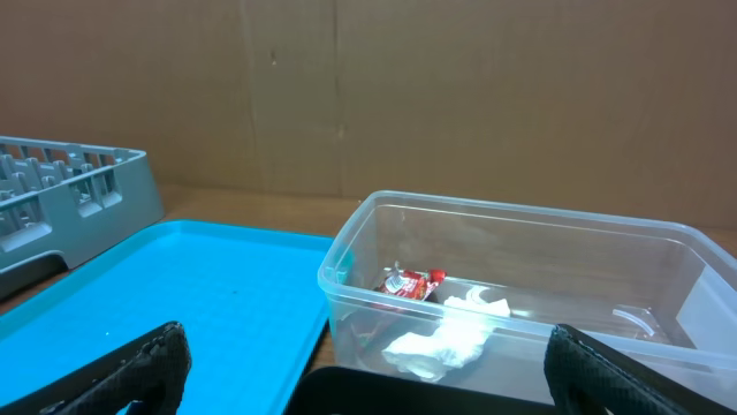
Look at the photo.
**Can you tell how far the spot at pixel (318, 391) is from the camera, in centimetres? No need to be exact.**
about 26 centimetres

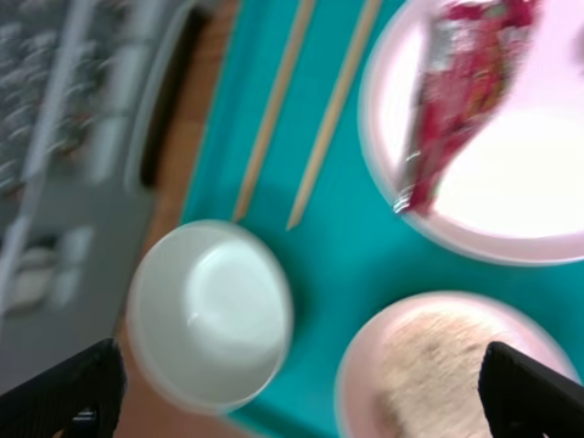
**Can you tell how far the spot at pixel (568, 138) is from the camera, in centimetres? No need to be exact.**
about 22 centimetres

